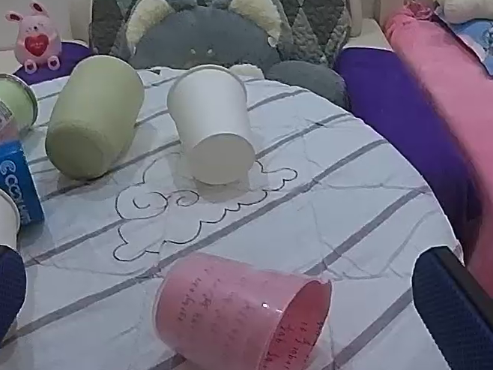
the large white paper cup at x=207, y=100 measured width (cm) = 5.7
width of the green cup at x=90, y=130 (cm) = 7.4
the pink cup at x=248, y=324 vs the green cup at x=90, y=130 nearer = pink cup
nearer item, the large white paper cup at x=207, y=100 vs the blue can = blue can
